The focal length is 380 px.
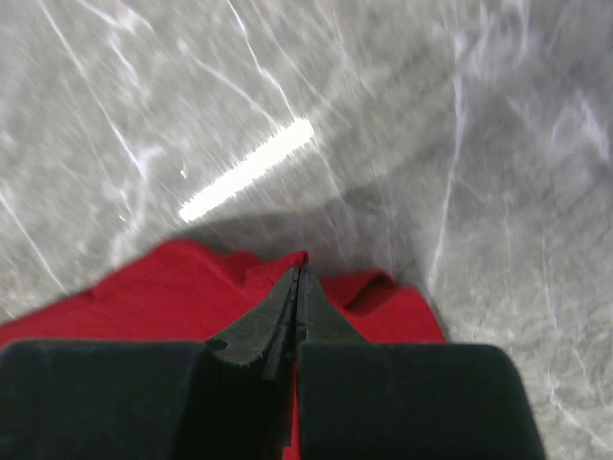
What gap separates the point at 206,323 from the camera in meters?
0.242

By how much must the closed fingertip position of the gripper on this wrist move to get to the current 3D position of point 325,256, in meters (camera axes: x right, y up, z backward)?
(0.011, 0.003, -0.059)

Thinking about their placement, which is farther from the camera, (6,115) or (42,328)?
(42,328)

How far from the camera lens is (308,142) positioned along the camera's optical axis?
184mm

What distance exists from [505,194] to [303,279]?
0.106 meters

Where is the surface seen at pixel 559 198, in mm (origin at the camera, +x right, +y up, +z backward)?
(109, 13, -166)

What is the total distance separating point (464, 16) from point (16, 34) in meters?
0.226

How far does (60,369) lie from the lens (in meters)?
0.032

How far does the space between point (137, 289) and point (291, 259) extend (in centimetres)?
11.7

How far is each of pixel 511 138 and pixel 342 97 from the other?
0.249 feet

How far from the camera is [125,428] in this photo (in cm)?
2.9

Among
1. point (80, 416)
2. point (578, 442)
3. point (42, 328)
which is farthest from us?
point (42, 328)

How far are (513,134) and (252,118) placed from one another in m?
0.120

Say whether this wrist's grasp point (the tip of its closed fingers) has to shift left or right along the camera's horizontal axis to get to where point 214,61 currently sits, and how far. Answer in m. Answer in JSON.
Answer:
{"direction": "left", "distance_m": 0.043}

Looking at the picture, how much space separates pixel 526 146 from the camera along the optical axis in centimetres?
16.0

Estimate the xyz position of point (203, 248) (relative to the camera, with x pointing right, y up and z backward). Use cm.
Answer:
(-6.6, -1.2, -22.5)

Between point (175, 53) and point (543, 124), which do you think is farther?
point (175, 53)

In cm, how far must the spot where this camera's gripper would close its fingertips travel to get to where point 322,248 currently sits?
5.9

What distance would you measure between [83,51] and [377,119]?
15.7 centimetres

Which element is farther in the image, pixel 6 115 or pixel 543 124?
pixel 6 115

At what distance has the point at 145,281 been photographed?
0.247m

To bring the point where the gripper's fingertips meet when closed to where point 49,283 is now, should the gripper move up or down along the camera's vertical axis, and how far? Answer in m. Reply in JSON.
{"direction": "down", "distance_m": 0.023}

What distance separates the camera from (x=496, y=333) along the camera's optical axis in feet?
0.659

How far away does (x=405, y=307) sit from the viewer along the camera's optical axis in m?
0.205

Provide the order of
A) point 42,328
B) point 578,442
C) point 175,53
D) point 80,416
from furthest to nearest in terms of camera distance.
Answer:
point 42,328 > point 578,442 > point 175,53 > point 80,416

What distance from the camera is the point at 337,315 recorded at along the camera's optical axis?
0.309ft

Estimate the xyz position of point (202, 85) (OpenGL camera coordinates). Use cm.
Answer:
(-5.5, 7.0, -18.6)
